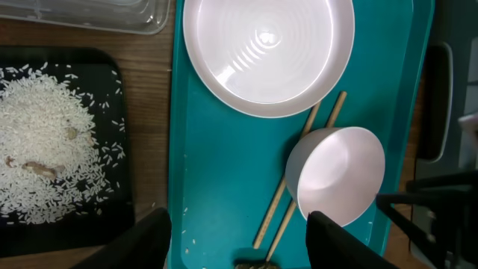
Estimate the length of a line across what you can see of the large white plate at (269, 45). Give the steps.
Actual size: about 17.4 cm
Edge pixels: (190, 58), (348, 58)
Size in pixels = 348 - 190 = 158 px
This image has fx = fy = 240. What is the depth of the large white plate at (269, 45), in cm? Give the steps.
Depth = focal length * actual size / size in pixels = 240 * 17.4 / 158 = 26.4 cm
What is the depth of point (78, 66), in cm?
23.7
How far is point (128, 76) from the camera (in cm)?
25.1
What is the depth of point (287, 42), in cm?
27.3
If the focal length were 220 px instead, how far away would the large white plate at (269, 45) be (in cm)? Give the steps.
Depth = focal length * actual size / size in pixels = 220 * 17.4 / 158 = 24.2 cm
